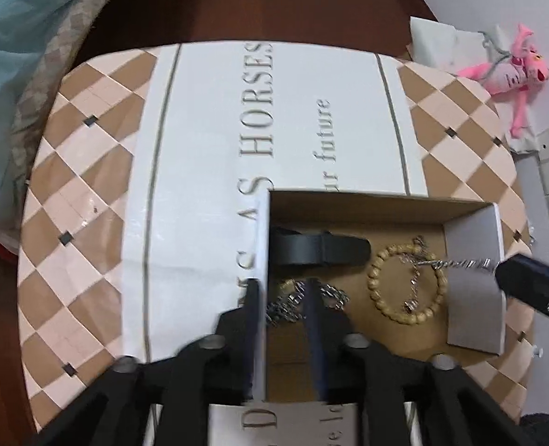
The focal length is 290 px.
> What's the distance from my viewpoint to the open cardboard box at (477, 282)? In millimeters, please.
187 millimeters
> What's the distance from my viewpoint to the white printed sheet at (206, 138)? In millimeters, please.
240 millimeters
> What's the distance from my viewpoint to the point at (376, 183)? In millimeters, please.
244 millimeters
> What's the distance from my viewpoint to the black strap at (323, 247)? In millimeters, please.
175 millimeters
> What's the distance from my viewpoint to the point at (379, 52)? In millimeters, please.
866 millimeters
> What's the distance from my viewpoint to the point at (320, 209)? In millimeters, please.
193 millimeters
